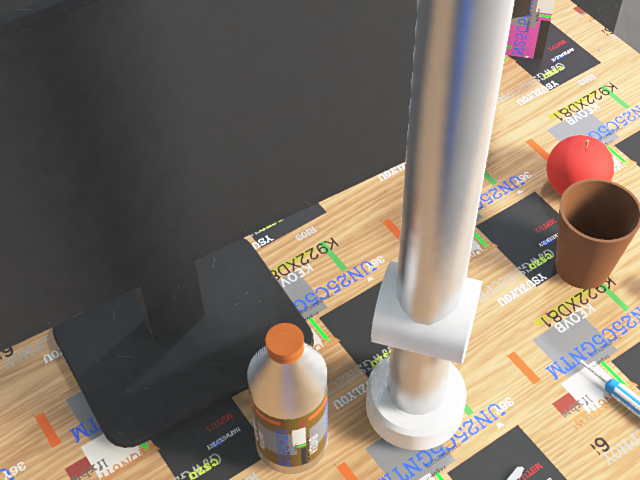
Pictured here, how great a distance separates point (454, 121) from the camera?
616 millimetres

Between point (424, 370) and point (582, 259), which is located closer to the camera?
point (424, 370)

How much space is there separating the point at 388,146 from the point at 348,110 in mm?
84

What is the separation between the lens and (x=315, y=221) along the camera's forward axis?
3.617 ft

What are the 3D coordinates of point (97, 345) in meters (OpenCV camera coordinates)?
(-0.215, 0.102, 0.999)

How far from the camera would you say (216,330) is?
100.8 cm

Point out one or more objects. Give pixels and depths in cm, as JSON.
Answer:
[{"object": "bottle", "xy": [289, 401], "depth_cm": 82.7}]

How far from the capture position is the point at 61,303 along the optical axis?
2.859 feet

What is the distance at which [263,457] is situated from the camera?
3.037 ft

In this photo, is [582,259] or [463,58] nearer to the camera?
[463,58]

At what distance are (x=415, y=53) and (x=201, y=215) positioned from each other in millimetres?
341

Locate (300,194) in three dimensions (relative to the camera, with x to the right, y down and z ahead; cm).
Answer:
(-1.8, -4.2, 94.5)

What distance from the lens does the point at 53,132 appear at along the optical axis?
732 mm

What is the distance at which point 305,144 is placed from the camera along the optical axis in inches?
35.29

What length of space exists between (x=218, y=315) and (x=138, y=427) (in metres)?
0.139

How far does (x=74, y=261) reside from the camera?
842mm

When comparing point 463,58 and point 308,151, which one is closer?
point 463,58

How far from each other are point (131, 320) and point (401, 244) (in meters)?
0.369
